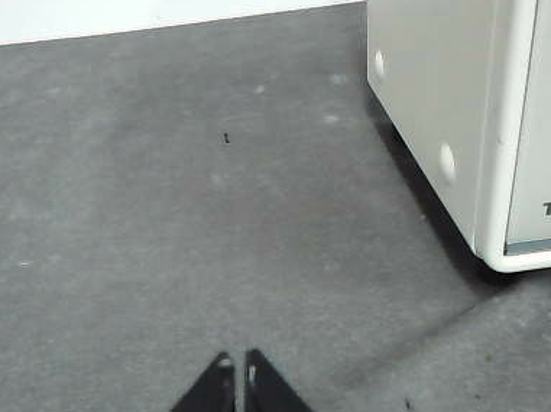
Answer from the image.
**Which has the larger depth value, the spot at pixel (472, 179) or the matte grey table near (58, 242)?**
the matte grey table near (58, 242)

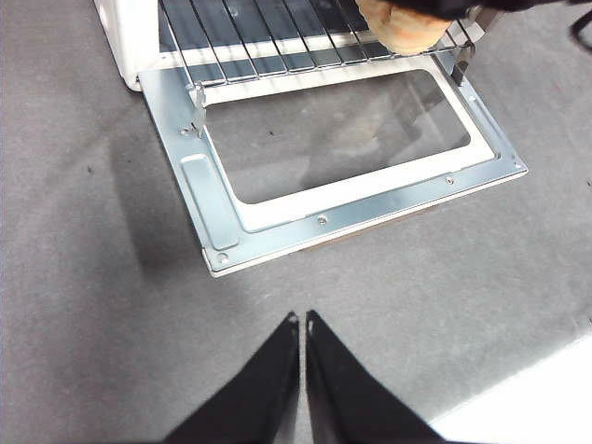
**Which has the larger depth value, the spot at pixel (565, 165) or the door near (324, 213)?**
the spot at pixel (565, 165)

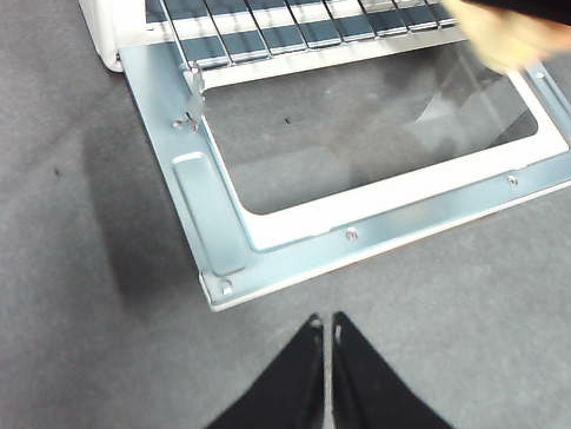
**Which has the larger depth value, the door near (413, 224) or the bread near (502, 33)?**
the door

